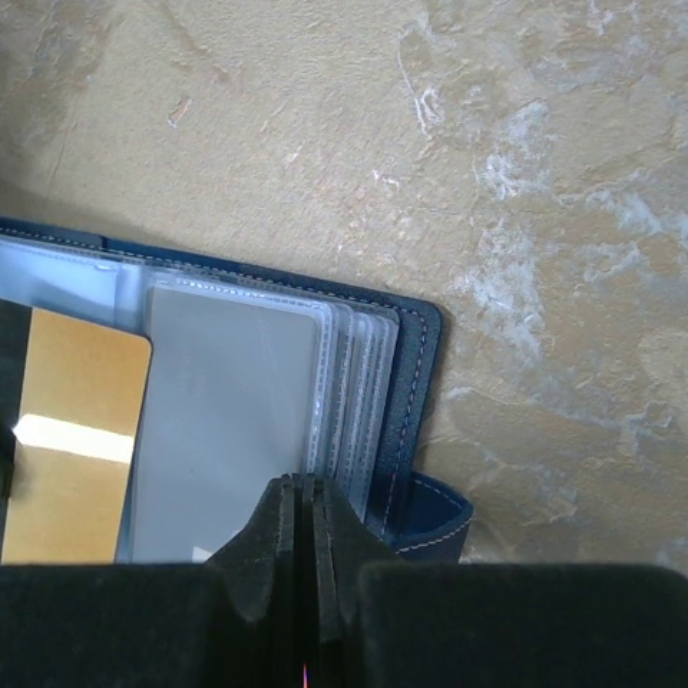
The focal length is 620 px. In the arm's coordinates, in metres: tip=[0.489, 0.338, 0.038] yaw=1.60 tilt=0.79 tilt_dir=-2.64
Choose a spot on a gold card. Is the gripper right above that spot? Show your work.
Gold card: at (72, 414)
Going straight down, the gripper lands at: (315, 457)
Offset right in the picture ≈ -0.073 m
Offset up in the picture ≈ 0.005 m
Picture right, in the arm's axes = (cos(yaw), sin(yaw)) = (cos(1.60), sin(1.60)) = (-0.029, 1.000)
Picture up, in the arm's axes = (-sin(yaw), cos(yaw)) = (-1.000, -0.029)
Move = offset right * picture right + offset up * picture up = -0.073 * (-0.029, 1.000) + 0.005 * (-1.000, -0.029) = (-0.003, -0.073) m
New position = tip + move = (0.489, 0.338) + (-0.003, -0.073) = (0.486, 0.265) m
Length of the move = sqrt((-0.003)^2 + (-0.073)^2) = 0.073 m
Lined up (within 0.02 m)? 0.073 >= 0.02, so no
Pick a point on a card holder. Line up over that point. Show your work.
Card holder: at (417, 389)
Going straight down, the gripper lands at: (315, 457)
Offset right in the picture ≈ 0.022 m
Offset up in the picture ≈ 0.017 m
Picture right, in the arm's axes = (cos(yaw), sin(yaw)) = (cos(1.60), sin(1.60)) = (-0.029, 1.000)
Picture up, in the arm's axes = (-sin(yaw), cos(yaw)) = (-1.000, -0.029)
Move = offset right * picture right + offset up * picture up = 0.022 * (-0.029, 1.000) + 0.017 * (-1.000, -0.029) = (-0.018, 0.022) m
New position = tip + move = (0.489, 0.338) + (-0.018, 0.022) = (0.471, 0.360) m
Length of the move = sqrt((-0.018)^2 + 0.022^2) = 0.028 m
Lined up to begin with (within 0.02 m)? 0.028 >= 0.02, so no
